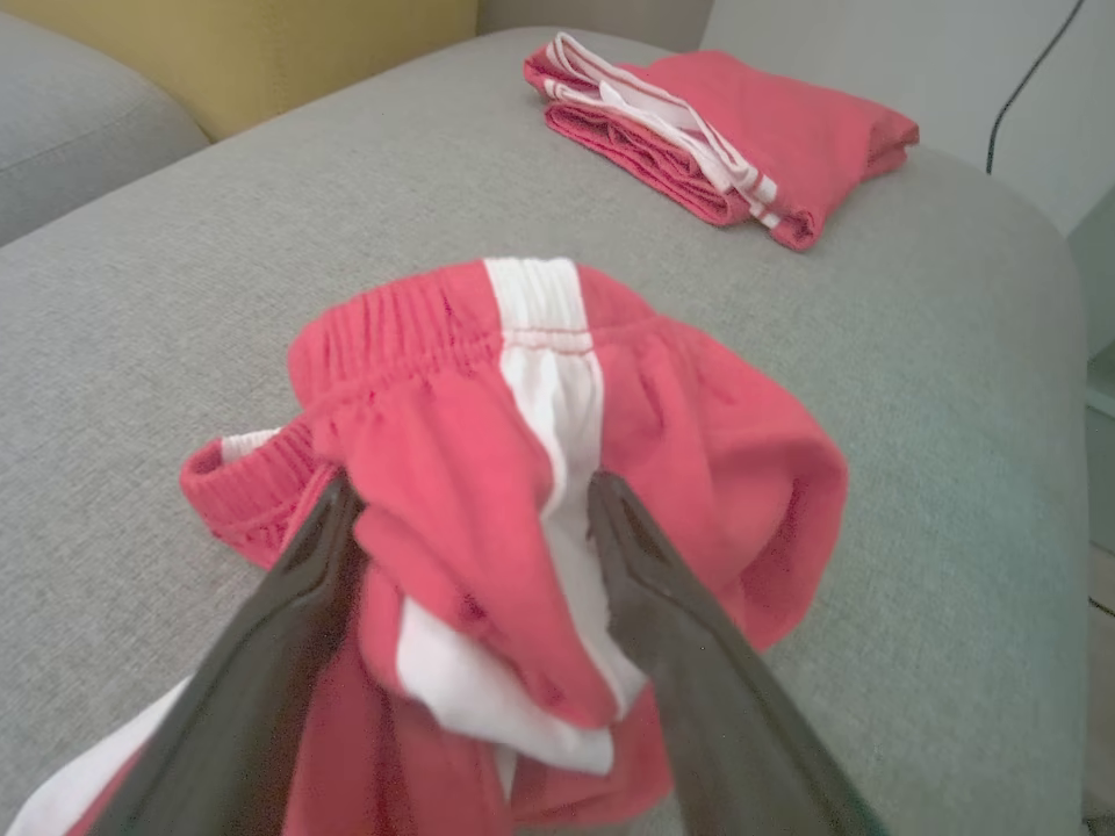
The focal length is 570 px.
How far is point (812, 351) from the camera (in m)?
0.238
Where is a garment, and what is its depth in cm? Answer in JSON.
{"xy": [755, 143], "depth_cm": 30.0}
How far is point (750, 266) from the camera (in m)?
0.267
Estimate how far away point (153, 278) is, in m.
0.234
